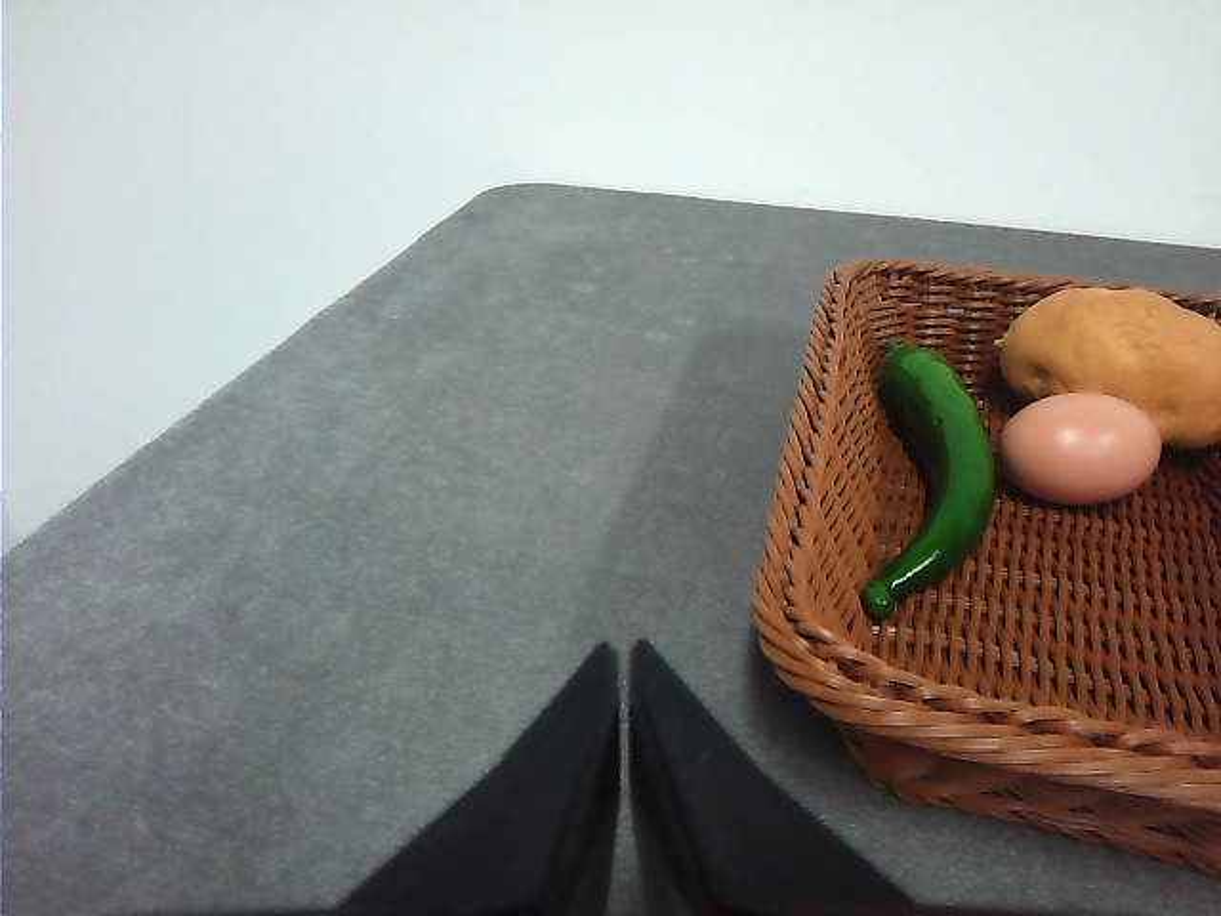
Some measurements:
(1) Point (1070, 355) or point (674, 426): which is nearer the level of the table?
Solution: point (674, 426)
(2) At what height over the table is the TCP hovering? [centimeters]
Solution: approximately 11.3 cm
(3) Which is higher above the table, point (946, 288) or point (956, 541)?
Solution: point (946, 288)
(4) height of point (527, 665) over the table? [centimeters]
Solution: approximately 0.0 cm
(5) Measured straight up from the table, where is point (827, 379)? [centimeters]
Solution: approximately 5.8 cm
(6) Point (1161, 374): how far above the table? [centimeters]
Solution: approximately 5.3 cm
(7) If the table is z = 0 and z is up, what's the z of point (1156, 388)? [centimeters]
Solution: approximately 4.7 cm
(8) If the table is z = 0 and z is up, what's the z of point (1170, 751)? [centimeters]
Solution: approximately 5.4 cm
